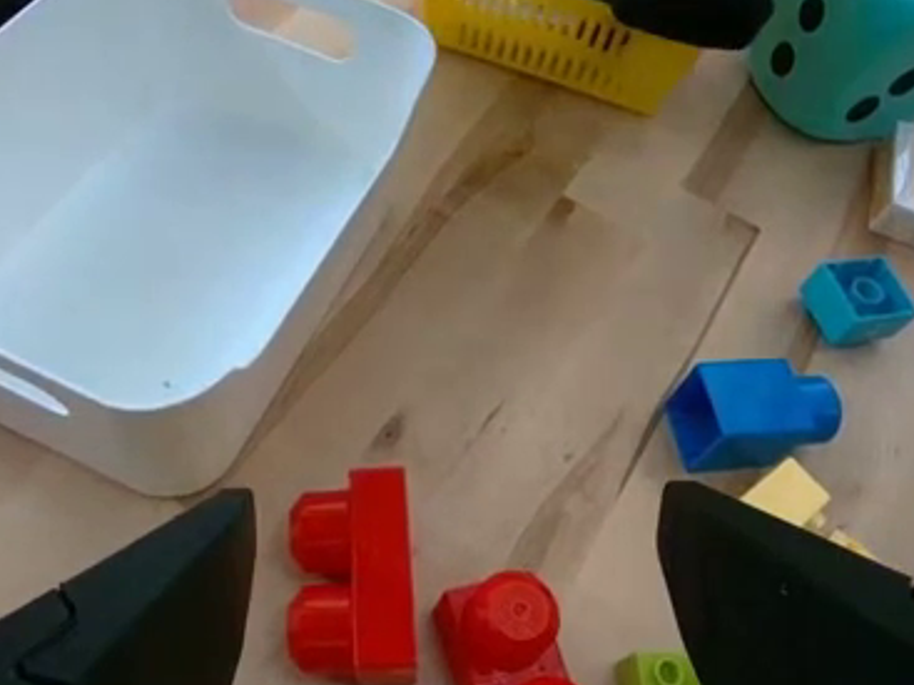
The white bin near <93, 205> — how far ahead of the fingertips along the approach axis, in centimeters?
approx. 24.9 centimeters

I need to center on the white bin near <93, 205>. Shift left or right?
left

